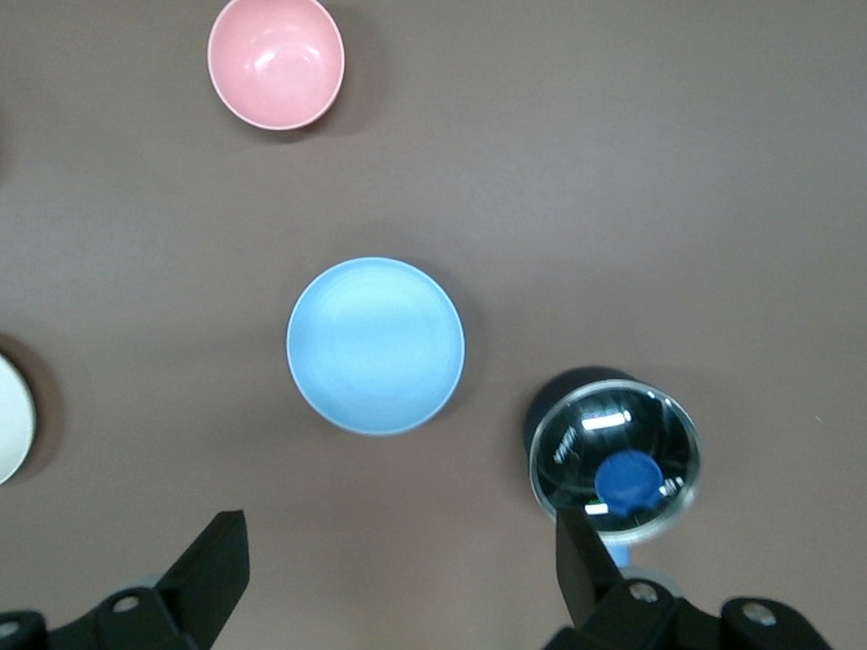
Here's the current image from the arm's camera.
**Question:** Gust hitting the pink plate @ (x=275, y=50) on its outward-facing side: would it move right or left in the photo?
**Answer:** right

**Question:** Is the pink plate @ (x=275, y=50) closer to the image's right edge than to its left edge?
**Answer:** no

